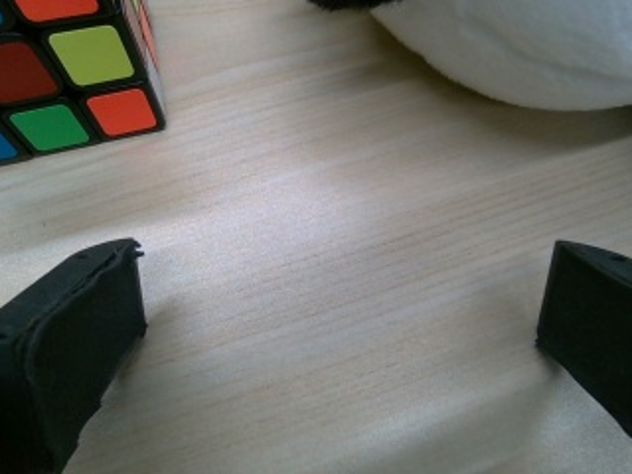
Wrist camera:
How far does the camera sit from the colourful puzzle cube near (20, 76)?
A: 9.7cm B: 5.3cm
A
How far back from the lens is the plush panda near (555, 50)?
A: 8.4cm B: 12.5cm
A
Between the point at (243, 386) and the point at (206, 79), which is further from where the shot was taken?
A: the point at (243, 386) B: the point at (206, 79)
B
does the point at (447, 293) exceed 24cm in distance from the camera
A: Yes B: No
B
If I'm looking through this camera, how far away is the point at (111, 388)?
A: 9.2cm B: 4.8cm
A
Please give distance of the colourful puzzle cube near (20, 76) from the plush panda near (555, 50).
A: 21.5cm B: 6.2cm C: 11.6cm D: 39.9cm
C
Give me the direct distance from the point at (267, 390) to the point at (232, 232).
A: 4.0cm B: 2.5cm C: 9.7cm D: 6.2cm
A
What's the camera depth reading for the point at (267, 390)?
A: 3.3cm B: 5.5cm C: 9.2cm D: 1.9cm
C
